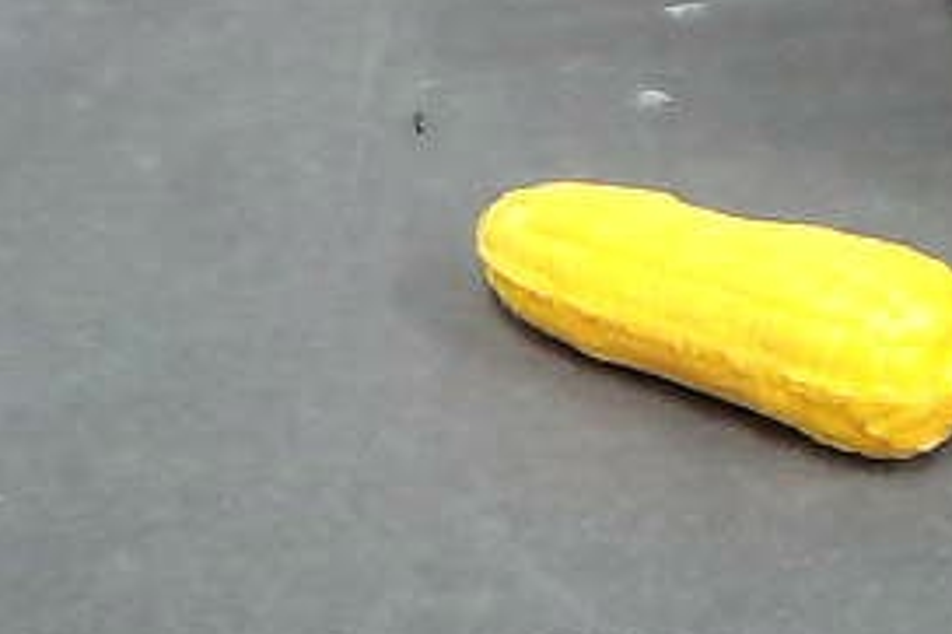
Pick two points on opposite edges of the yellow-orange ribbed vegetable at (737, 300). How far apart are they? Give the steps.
Physical size ≈ 4.0 cm
Endpoints: (714, 394), (757, 221)
Size in the image = √((757 − 714)² + (394 − 221)²) = 178 px
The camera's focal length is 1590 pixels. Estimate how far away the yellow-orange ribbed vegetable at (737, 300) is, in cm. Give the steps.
Distance from the camera = focal length × physical size / size in the image = 1590 × 4.0 / 178 = 35.7 cm
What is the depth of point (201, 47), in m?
0.574
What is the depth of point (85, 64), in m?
0.566
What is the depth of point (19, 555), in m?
0.336
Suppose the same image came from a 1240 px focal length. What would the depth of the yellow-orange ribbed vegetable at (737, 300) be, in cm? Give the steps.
Distance from the camera = focal length × physical size / size in the image = 1240 × 4.0 / 178 = 27.9 cm
